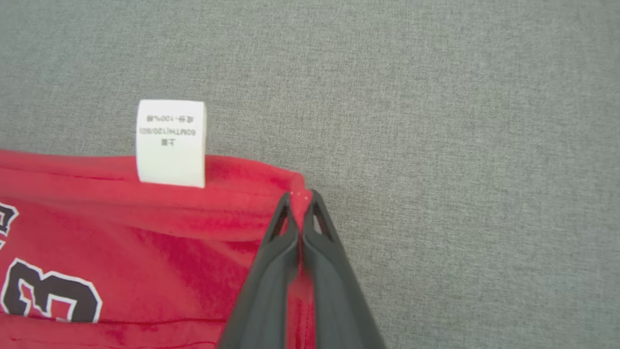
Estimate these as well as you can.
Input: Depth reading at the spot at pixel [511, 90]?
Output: 7.1 inches
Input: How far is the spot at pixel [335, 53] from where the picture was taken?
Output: 7.6 inches
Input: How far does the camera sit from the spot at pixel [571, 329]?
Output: 5.9 inches
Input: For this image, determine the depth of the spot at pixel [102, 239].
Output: 6.6 inches
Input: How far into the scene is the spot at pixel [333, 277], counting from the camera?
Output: 2.7 inches
